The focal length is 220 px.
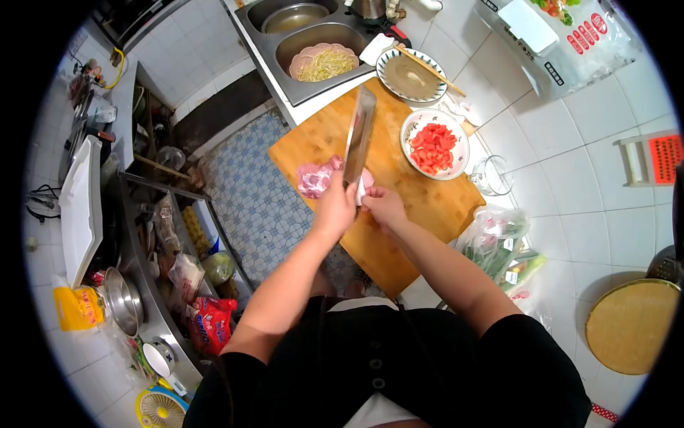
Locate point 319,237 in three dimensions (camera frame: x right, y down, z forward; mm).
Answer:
(-61, 38, 352)

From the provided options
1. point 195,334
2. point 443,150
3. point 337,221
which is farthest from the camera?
point 195,334

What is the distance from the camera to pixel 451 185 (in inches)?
20.74

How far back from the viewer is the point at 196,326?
0.614 metres

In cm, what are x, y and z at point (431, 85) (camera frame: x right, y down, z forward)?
(21.0, -36.5, 52.0)

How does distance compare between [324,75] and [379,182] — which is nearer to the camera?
[379,182]

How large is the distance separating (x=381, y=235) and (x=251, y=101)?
51.63 inches

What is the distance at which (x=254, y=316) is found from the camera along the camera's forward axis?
27.4 centimetres

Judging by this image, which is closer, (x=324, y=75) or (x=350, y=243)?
(x=350, y=243)

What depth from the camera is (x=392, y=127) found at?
52.5 centimetres

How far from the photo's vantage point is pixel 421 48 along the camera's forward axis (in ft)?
1.720

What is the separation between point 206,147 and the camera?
1207 millimetres

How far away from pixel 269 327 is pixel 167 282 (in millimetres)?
821

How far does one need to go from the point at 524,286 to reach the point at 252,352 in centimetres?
62.4

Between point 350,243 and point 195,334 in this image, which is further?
point 195,334

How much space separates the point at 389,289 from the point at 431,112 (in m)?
0.452

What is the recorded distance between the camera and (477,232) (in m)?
0.428

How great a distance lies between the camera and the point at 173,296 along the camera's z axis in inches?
25.77

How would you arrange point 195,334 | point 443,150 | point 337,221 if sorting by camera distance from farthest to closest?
point 195,334 > point 443,150 > point 337,221

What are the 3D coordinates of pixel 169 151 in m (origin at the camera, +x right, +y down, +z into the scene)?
(-1.127, -0.377, 0.915)

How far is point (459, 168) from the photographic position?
49.7 centimetres

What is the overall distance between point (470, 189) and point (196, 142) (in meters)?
1.597

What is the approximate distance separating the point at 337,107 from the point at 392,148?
178 mm
